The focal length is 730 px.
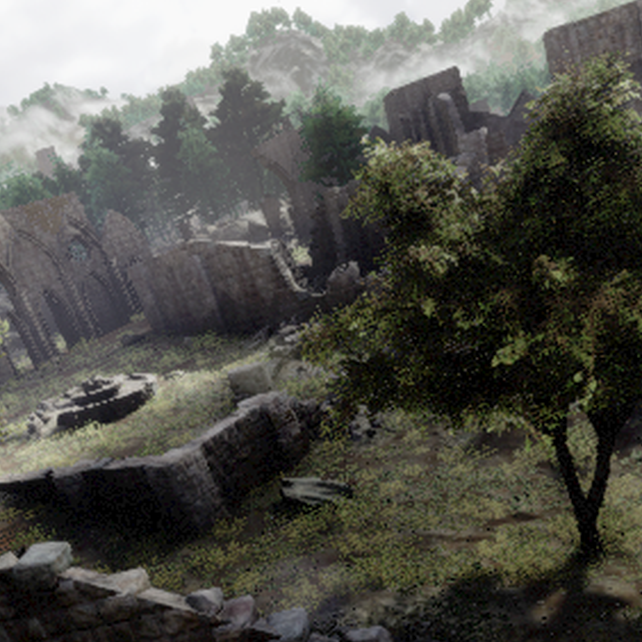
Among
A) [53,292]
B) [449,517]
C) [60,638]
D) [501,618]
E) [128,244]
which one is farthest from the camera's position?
[128,244]

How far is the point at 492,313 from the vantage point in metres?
13.3

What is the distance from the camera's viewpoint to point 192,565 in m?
19.1

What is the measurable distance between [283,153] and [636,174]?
5681 cm

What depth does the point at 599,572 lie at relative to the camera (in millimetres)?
15346

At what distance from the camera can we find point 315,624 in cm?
1545

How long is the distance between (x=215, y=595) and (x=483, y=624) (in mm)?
6035

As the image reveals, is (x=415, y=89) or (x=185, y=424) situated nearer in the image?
(x=185, y=424)

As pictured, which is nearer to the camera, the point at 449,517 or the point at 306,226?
the point at 449,517

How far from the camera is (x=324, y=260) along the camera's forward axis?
169ft

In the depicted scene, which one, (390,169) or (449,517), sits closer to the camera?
(390,169)

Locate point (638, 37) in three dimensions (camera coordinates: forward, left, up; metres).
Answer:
(44.40, -17.07, 14.72)

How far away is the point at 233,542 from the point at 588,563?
371 inches

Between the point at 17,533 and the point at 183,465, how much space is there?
614cm

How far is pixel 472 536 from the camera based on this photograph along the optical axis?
18103 mm

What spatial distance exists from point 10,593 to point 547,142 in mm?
11641

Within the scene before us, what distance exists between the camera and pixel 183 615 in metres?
11.0

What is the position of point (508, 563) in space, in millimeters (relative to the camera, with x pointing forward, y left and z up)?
(15866, -4212, -5493)

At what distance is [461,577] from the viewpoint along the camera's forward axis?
52.7 feet

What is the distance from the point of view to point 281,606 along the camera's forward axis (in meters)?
16.4

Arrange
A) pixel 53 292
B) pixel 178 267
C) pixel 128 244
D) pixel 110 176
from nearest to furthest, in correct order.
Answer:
pixel 178 267
pixel 53 292
pixel 128 244
pixel 110 176

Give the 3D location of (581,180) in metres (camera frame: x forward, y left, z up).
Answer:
(14.42, -4.74, 2.40)

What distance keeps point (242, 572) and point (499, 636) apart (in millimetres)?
7490
